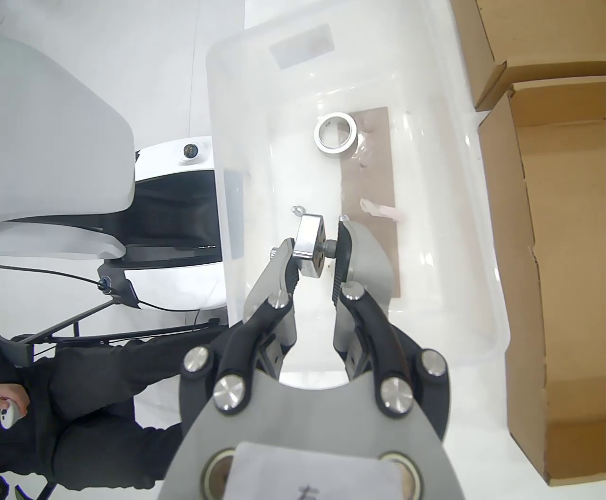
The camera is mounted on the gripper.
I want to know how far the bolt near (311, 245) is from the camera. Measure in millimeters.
115mm.

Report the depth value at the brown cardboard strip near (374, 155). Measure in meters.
0.260m.

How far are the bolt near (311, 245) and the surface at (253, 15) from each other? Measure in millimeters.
377mm.

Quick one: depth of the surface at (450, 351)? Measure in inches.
9.1in.

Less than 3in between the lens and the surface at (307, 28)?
No.

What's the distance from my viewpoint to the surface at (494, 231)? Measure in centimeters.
21.9cm.

